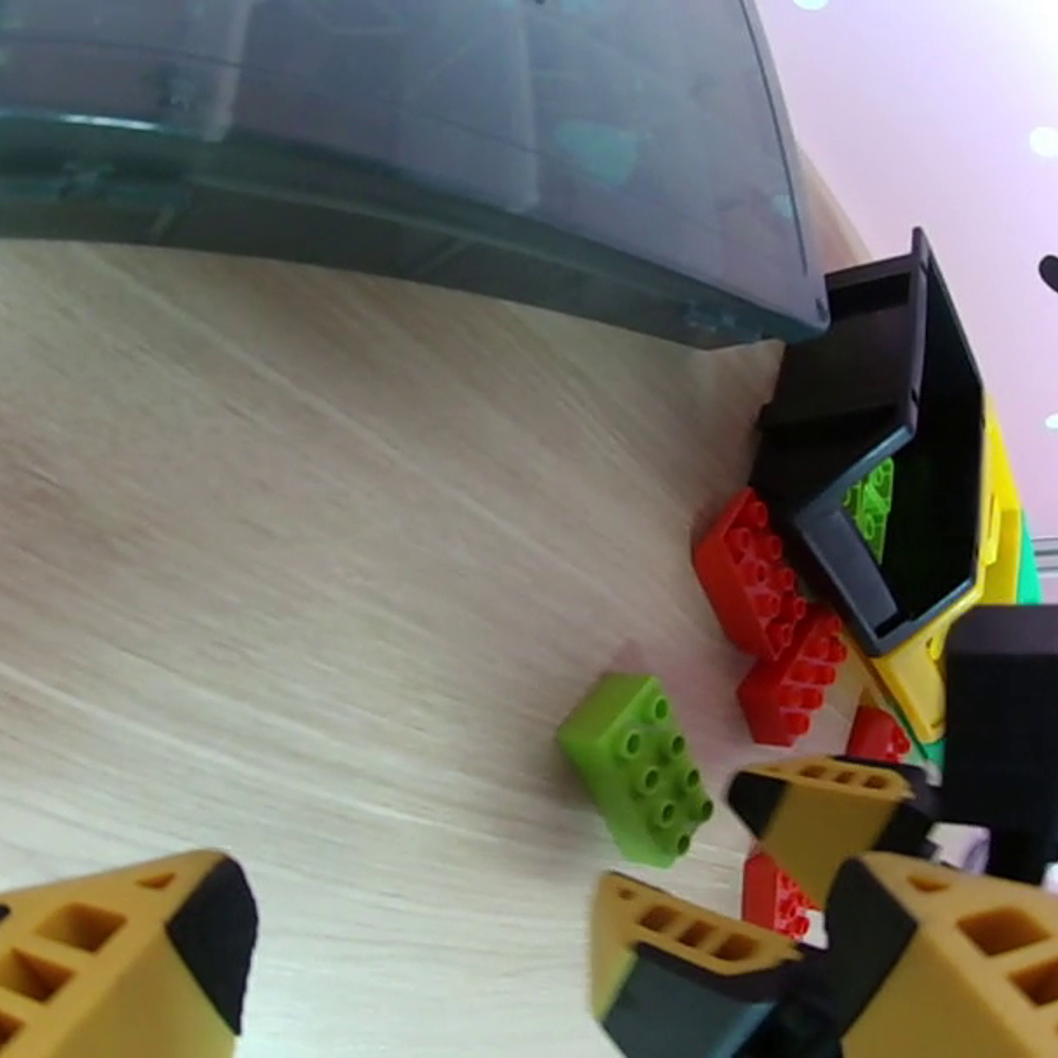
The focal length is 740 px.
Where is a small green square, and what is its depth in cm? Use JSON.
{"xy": [623, 740], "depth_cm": 21.3}
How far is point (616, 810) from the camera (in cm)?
22.5
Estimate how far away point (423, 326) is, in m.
0.199
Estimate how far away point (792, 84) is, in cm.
35.5
